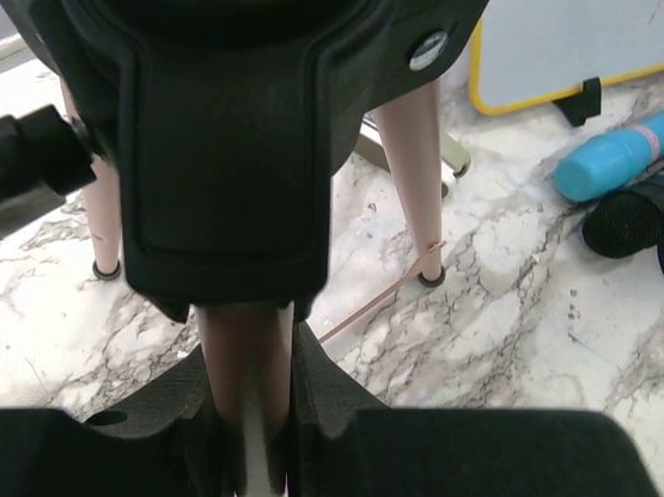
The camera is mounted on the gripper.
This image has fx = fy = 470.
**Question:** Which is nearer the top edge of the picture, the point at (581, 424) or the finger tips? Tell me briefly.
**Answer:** The finger tips are nearer the top of the picture than the point at (581, 424).

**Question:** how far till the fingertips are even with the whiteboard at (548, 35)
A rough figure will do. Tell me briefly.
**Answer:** 0.29 m ahead.

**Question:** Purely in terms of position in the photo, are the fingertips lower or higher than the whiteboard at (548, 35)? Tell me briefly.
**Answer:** In the photo, the fingertips appear lower than the whiteboard at (548, 35).

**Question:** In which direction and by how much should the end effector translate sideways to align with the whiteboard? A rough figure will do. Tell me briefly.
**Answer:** It comes to 0.21 m right.

